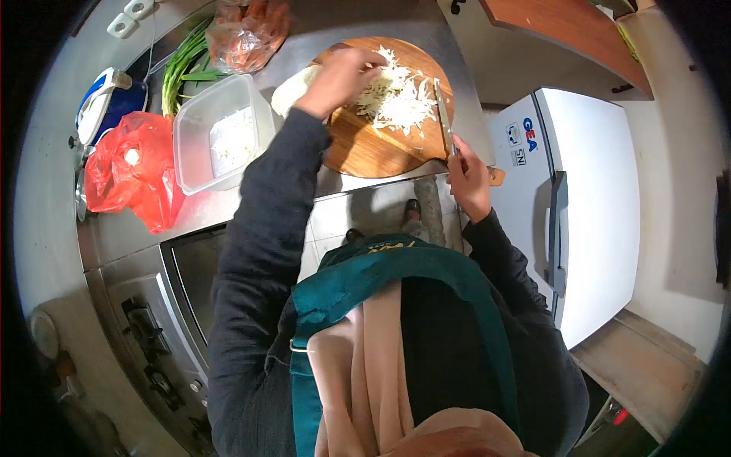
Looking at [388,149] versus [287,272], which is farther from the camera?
[388,149]

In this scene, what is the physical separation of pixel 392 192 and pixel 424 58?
0.905 m

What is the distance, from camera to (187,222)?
0.417 meters

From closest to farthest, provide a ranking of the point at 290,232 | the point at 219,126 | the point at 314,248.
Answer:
the point at 290,232 → the point at 219,126 → the point at 314,248

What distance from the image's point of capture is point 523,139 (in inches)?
22.48

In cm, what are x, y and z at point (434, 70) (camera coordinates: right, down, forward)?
(12.1, -31.7, 38.3)

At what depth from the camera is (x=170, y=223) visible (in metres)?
0.407

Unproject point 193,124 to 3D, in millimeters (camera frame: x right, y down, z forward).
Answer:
(-432, -249, 394)

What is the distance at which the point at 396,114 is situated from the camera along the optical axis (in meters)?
0.394

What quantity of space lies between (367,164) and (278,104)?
18.9cm

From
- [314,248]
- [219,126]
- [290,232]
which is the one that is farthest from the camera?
[314,248]

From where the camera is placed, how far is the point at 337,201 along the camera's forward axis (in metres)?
1.275

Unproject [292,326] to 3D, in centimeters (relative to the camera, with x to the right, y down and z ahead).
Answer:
(-8.1, 9.7, 20.9)

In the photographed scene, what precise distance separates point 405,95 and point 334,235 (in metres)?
0.987

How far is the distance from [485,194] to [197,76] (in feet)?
2.249

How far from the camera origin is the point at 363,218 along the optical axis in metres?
1.282

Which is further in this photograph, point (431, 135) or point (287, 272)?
point (431, 135)

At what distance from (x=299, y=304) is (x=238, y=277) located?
0.249ft

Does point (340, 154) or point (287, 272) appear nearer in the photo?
point (287, 272)

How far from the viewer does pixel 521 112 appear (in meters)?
0.531

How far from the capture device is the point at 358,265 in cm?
26.6

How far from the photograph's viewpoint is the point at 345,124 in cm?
39.5

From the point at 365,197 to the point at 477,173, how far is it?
98.2 cm
